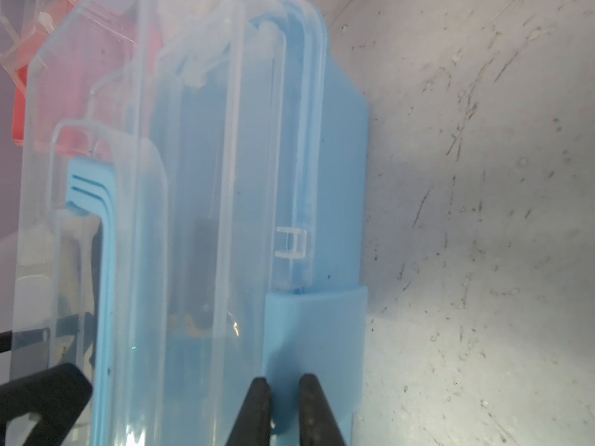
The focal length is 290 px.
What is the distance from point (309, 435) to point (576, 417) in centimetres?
12.2

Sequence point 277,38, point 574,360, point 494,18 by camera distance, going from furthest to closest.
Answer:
point 494,18
point 574,360
point 277,38

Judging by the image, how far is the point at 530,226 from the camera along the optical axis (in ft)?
0.432

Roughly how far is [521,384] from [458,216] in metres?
0.073

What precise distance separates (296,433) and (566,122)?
0.508 ft

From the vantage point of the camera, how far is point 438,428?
14.6 cm

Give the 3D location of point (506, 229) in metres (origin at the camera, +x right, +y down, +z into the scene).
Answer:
(0.094, 0.003, 0.136)

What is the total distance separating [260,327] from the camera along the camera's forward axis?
0.335 ft

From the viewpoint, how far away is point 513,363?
13.2cm

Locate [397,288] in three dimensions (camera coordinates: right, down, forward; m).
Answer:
(0.054, 0.033, 0.161)

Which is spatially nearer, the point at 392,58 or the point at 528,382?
the point at 528,382

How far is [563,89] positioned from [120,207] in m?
0.182

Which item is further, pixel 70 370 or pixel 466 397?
pixel 466 397

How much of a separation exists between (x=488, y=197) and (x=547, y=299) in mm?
47

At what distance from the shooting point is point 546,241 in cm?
12.9

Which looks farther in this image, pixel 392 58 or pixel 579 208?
pixel 392 58

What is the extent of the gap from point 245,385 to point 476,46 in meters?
0.179

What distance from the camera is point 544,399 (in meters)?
0.125

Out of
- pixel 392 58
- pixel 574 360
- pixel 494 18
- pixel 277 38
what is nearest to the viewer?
pixel 277 38

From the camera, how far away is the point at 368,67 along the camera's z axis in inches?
7.00

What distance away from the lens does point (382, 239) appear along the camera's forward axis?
0.167 meters

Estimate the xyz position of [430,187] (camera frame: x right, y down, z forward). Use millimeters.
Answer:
(69, -17, 155)

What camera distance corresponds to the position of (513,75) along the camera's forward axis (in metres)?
0.139
